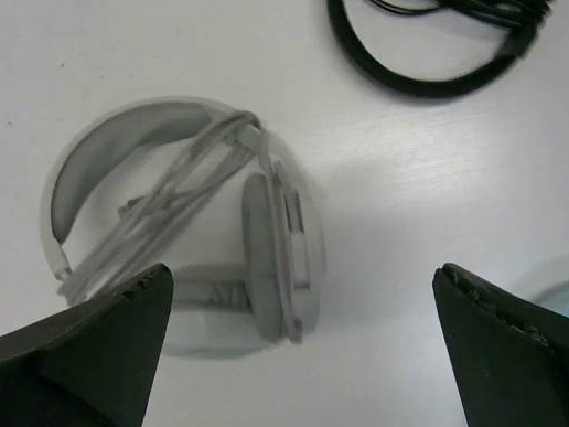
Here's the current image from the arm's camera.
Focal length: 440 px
**Question:** Give the pixel coordinates of any headphones. If it isn't there, say "can't see it".
**Answer:** (188,227)

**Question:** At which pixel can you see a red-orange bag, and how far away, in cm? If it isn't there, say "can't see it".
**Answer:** can't see it

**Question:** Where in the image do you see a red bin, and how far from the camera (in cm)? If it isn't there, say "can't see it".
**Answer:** can't see it

